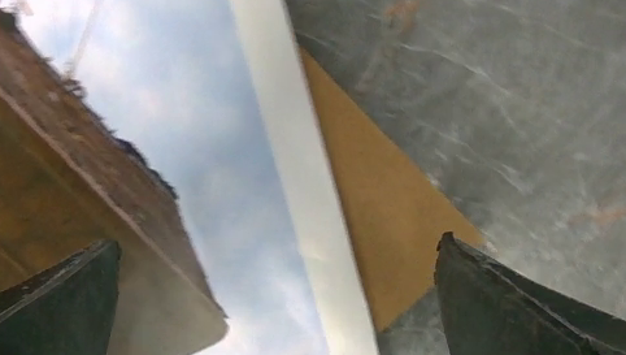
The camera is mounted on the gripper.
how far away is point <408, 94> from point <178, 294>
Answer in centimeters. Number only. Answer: 10.0
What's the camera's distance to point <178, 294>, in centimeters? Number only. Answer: 18.6
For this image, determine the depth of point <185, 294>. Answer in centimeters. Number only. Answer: 18.6
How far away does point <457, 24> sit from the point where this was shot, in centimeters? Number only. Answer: 17.4
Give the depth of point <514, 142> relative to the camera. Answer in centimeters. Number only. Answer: 17.5
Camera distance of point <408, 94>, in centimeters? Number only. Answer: 17.7
